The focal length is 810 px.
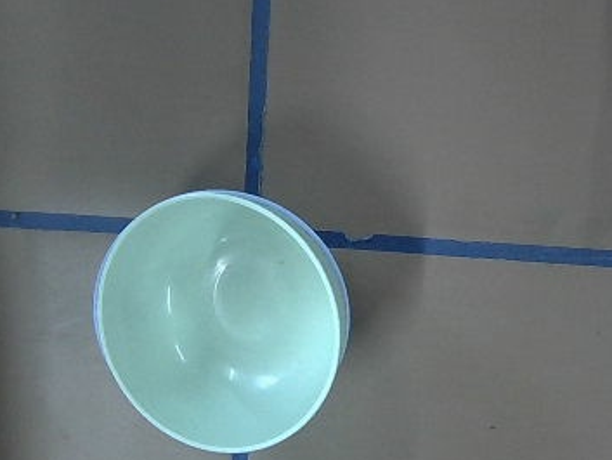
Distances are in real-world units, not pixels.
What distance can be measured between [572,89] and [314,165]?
152 mm

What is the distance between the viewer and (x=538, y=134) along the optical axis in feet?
1.470

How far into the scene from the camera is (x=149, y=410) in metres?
0.439

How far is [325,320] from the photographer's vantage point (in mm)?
458

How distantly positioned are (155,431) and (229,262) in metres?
0.121

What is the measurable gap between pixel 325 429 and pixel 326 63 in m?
0.219

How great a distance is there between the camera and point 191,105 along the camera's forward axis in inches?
18.52

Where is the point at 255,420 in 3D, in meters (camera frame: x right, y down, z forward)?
(-0.027, 0.105, 0.444)

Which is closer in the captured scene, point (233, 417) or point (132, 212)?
point (233, 417)

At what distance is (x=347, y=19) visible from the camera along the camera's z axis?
0.452m

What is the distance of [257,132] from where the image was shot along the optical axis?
46.9 centimetres

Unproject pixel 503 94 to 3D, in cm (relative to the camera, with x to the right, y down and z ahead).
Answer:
(11.1, -7.6, 44.7)

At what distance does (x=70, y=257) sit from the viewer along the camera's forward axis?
0.495 metres

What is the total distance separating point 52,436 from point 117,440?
0.040 m

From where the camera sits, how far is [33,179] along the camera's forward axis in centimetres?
48.9

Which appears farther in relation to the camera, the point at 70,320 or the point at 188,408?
the point at 70,320

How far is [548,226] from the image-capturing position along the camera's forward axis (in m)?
0.455

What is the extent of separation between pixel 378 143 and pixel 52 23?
0.194 metres

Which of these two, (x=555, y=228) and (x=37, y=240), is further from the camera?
(x=37, y=240)

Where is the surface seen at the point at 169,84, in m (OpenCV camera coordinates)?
(-0.077, -0.082, 0.470)

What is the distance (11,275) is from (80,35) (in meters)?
0.148
